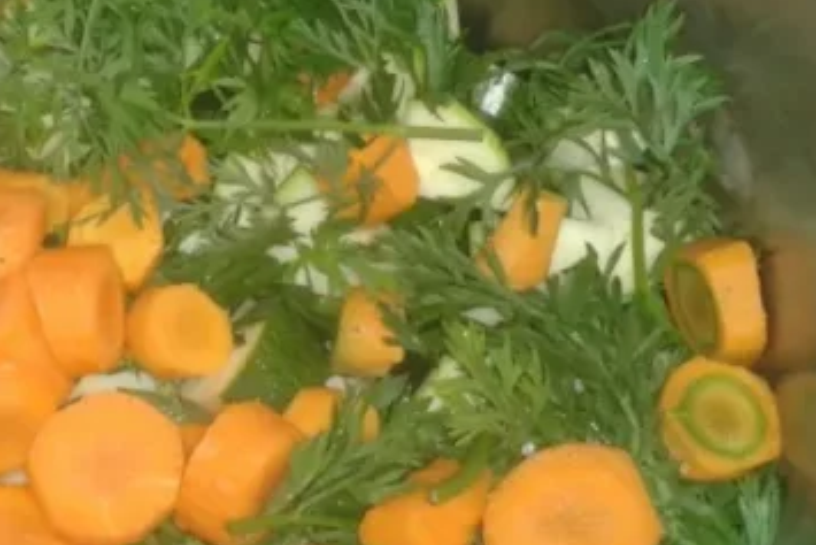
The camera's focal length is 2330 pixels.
Camera-to-sliced carrot near (x=573, y=525) range?
A) 5.4 cm B) 37.6 cm C) 19.7 cm D) 10.3 cm
Answer:
B)
What distance separates the surface at (x=518, y=502) from the camera?
A) 38.2 cm B) 80.2 cm
Answer:
A)
How much distance separates the camera from the surface at (x=203, y=470)?
A) 75.0 cm B) 38.8 cm
Answer:
B)
Tell me the distance from the viewpoint to the surface at (x=56, y=17).
A) 61.5 cm B) 40.8 cm C) 27.1 cm
Answer:
B)
